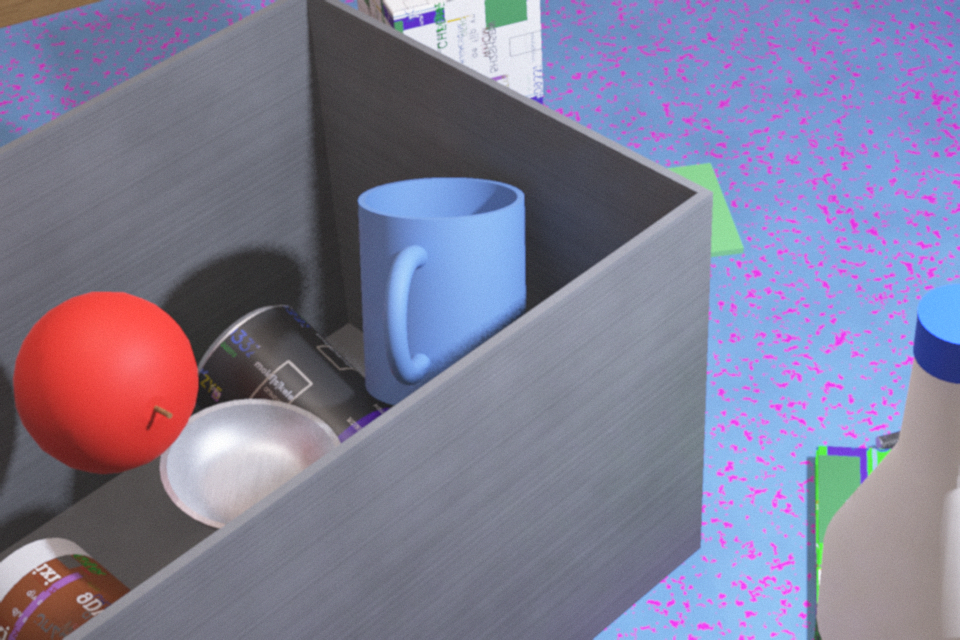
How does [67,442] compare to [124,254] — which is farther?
[124,254]

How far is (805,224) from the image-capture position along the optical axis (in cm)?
114.2

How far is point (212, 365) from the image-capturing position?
89.7cm

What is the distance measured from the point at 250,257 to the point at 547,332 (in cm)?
28.6

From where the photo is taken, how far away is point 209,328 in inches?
39.67

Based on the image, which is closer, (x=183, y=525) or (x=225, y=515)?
(x=225, y=515)

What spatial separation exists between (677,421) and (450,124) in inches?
7.04

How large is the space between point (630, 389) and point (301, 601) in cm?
18.7

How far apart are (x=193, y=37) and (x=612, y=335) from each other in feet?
2.051

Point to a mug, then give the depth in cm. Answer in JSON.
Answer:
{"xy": [436, 276], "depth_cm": 84.4}

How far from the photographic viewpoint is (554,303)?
2.490 feet

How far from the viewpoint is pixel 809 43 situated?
1.289 m

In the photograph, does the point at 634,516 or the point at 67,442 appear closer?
the point at 67,442

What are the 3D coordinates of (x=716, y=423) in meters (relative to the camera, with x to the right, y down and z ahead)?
(0.125, 0.055, 1.018)

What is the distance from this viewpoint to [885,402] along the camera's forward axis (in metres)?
1.023

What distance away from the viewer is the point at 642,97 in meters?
1.251

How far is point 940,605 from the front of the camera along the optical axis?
0.662m

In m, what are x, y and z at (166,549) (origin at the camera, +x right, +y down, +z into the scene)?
(-0.157, 0.115, 0.965)
